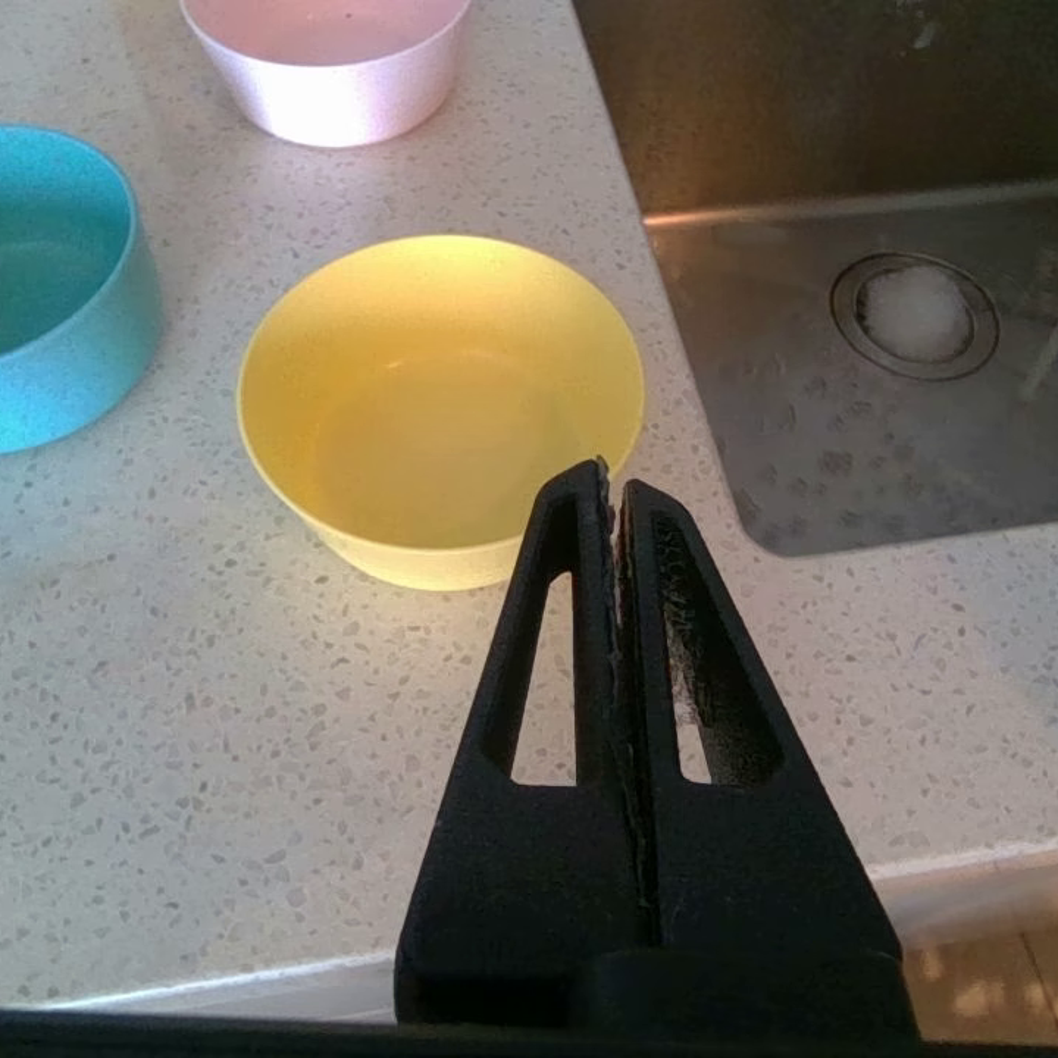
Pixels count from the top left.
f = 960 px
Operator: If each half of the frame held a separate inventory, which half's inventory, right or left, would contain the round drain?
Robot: right
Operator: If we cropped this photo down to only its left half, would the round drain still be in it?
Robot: no
